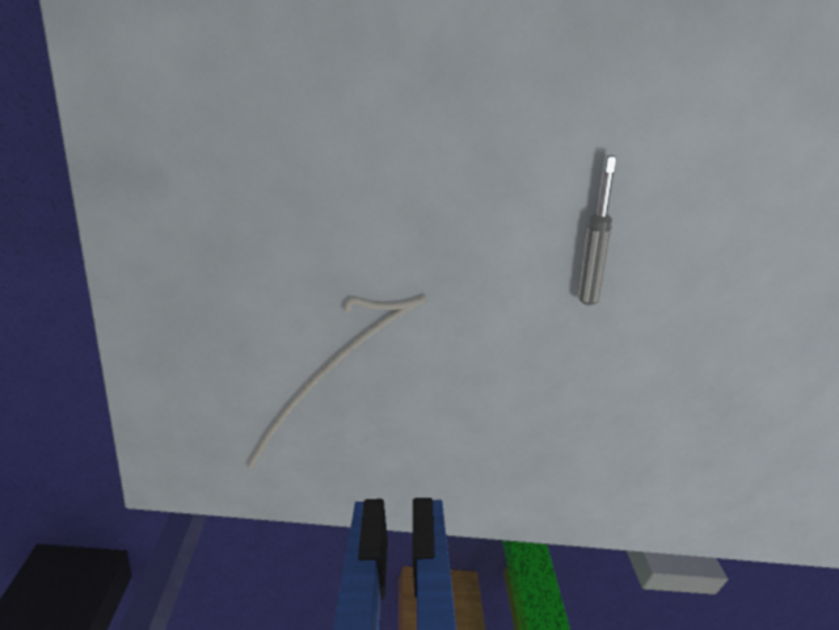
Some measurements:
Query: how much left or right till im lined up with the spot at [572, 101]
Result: 10.9 cm to the right.
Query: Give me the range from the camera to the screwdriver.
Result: ~37.7 cm.
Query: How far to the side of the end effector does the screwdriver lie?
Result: 13.8 cm to the right.
